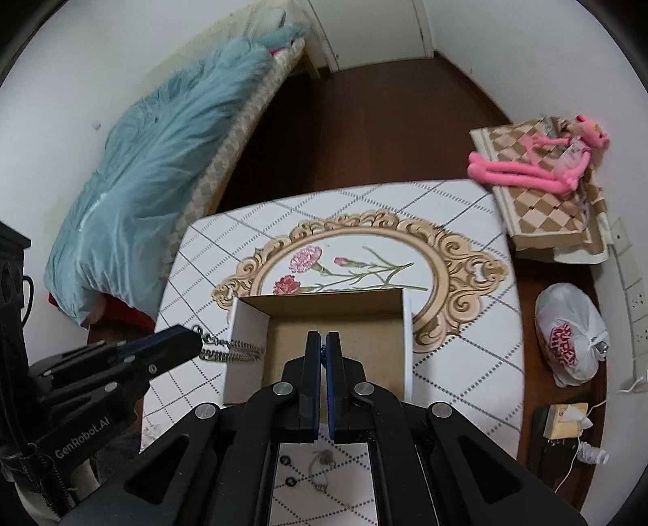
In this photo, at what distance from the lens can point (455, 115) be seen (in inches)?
38.77

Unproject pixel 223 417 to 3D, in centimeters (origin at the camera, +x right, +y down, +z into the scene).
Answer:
(-3.3, 4.7, 6.8)

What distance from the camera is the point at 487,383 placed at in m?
0.199

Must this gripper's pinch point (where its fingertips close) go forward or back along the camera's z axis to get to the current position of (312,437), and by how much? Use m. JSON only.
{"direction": "back", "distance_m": 0.063}

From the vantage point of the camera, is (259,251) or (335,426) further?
(259,251)

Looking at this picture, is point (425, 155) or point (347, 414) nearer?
point (347, 414)

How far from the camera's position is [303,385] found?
84 mm

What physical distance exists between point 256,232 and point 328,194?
131 millimetres

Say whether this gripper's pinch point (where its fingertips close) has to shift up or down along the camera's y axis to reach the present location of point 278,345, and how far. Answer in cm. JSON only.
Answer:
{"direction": "down", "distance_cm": 4.9}

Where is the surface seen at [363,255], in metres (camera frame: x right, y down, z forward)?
(0.052, -0.025, 0.311)

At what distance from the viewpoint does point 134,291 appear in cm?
37.9

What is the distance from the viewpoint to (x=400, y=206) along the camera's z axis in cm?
32.3

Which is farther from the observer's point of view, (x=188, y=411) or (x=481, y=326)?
(x=188, y=411)

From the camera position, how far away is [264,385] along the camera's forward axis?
27.9 cm

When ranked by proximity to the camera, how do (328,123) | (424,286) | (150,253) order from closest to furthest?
(424,286) → (150,253) → (328,123)

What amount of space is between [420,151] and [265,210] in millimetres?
871

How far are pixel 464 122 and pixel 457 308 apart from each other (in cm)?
122.1

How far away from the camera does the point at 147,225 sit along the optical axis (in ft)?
1.338

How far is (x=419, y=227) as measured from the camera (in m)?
0.300

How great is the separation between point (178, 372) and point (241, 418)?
352mm

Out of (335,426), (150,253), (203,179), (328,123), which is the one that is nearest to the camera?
(335,426)

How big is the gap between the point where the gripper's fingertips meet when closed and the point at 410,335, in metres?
0.089

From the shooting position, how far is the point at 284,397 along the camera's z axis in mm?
75

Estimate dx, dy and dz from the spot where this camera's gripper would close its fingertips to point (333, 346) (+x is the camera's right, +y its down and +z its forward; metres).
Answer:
(0.004, -0.005, -0.022)

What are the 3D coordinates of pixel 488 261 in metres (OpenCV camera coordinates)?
(0.198, -0.017, 0.249)

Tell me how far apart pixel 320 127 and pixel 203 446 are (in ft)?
4.933

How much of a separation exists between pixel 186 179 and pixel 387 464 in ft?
2.064
